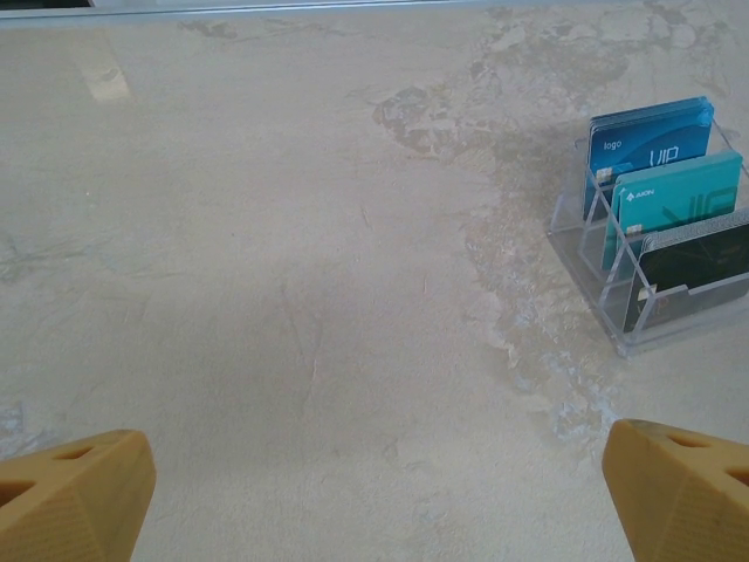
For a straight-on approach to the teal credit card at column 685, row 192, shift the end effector 18.3 centimeters to the right and 0.1 centimeters up.
